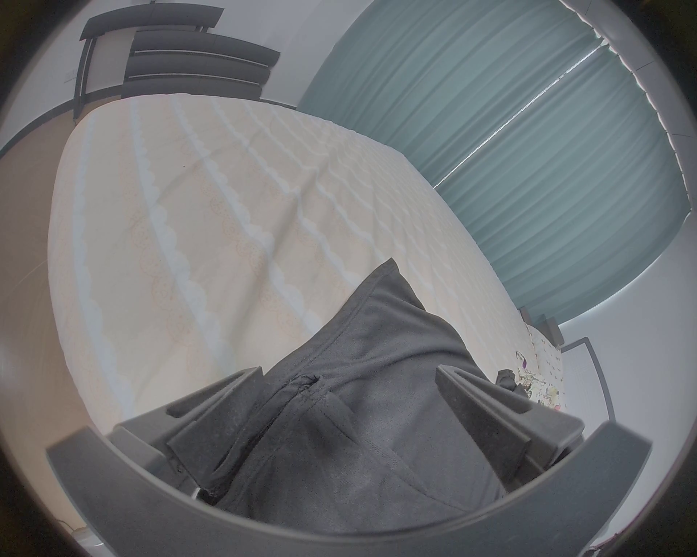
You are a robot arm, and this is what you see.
How far into the scene is the point at (323, 290), counting from the camera? Give it in inches. Number only.
Answer: 7.4
Give me the range from the camera to the point at (231, 145). Give it in inches. Number only.
Answer: 8.3
depth check: the point at (484, 177) vs the point at (518, 294), which is farther
Answer: point at (518, 294)
Give me the depth of the point at (447, 161). Give it in inches. Number only.
Answer: 46.2
Report the depth value at the point at (313, 175). Give it in inches. Number only.
Answer: 11.1
